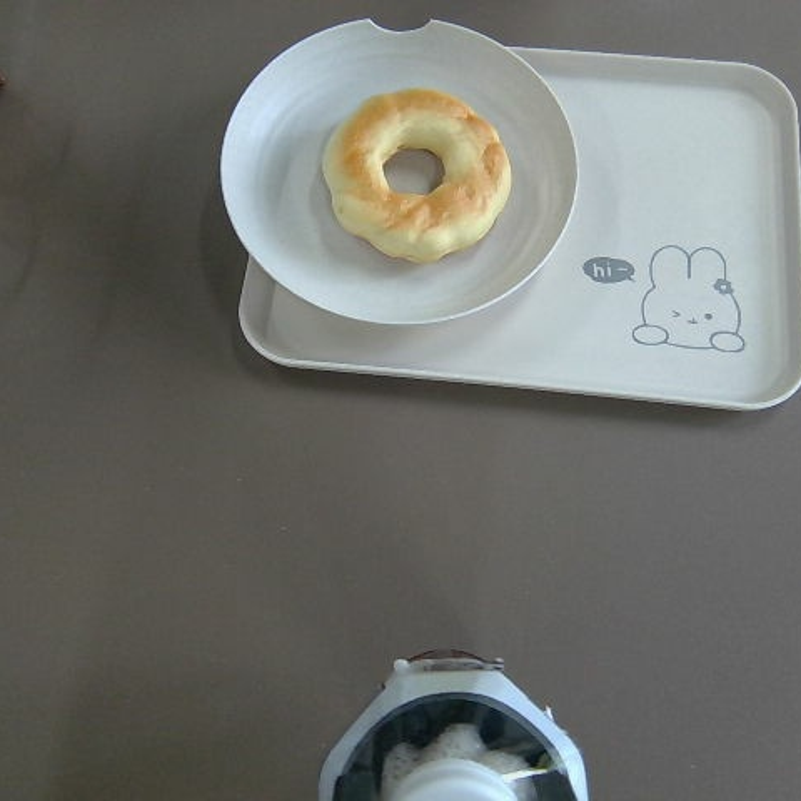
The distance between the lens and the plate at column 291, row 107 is 0.464 meters.
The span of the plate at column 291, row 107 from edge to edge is 0.199 meters.
